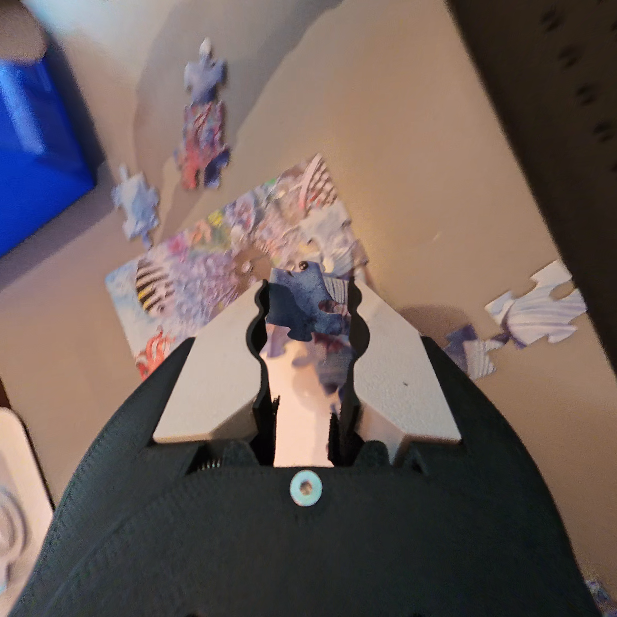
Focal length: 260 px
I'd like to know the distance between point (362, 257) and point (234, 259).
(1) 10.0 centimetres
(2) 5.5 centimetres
(1)
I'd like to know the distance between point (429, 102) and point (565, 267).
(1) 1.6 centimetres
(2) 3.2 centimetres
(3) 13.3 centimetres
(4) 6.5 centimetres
(3)
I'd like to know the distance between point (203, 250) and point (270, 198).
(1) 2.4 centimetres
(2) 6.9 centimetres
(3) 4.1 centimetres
(2)
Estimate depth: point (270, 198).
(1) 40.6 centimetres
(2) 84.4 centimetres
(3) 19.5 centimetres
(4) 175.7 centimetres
(3)
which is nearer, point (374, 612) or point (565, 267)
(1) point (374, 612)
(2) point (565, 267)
(1)
